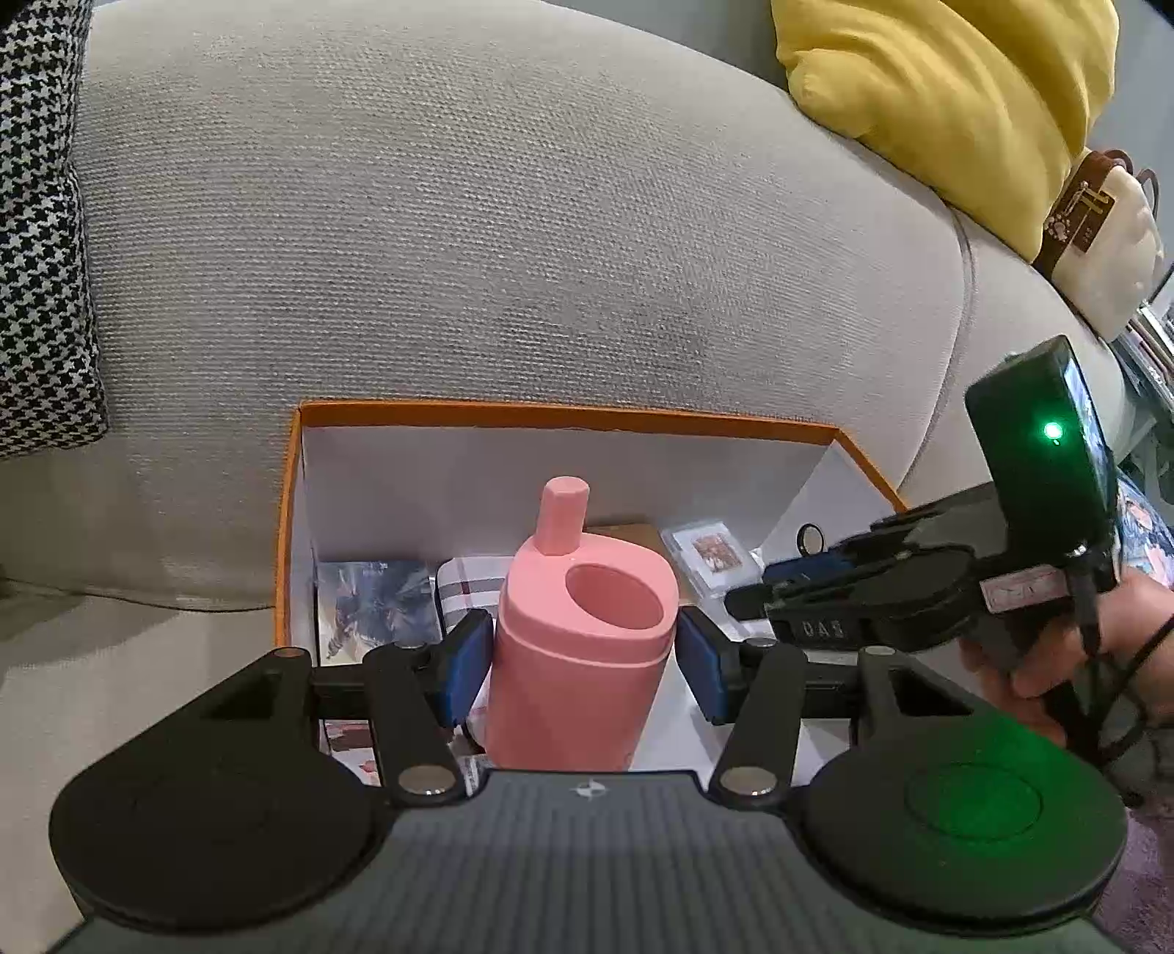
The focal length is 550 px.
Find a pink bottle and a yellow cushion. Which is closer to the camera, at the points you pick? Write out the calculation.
Pink bottle: at (552, 704), depth ≈ 12.9 cm
Yellow cushion: at (984, 97), depth ≈ 23.9 cm
Compare the depths: 12.9 < 23.9
Closer to the camera: pink bottle
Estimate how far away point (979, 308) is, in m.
0.355
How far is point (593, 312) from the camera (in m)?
0.237
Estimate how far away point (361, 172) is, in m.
0.171
